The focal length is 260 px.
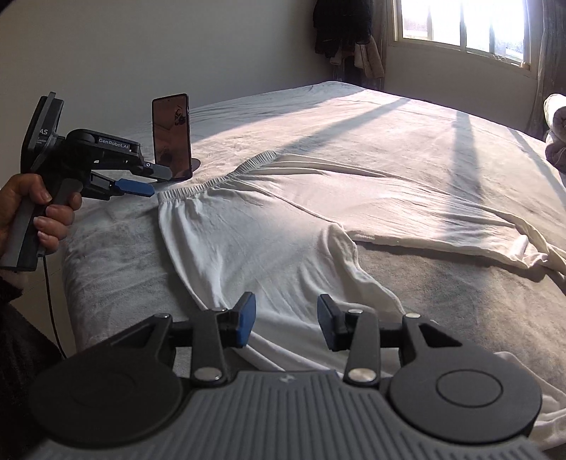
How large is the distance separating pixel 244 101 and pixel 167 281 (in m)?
1.12

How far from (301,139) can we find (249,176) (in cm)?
23.0

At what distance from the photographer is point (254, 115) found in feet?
2.81

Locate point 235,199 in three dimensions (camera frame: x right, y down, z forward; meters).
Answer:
(-0.070, -0.050, 0.367)

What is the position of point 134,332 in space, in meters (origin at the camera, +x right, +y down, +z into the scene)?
(-0.047, 0.030, 0.068)

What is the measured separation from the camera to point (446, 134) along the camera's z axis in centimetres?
65.5

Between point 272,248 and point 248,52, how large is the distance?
204.8cm

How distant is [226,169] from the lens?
46.5 cm

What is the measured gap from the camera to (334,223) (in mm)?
309

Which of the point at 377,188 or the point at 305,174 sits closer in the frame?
the point at 377,188

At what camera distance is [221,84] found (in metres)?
1.68

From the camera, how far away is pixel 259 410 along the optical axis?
4.3cm

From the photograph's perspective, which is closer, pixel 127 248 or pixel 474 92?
pixel 127 248

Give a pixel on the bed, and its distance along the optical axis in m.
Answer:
[116, 255], 0.280 m

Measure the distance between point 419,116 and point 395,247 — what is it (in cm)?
86.3

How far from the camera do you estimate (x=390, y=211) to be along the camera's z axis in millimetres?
327

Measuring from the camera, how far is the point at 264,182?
40.6 centimetres

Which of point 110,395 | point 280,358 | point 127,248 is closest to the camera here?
point 110,395
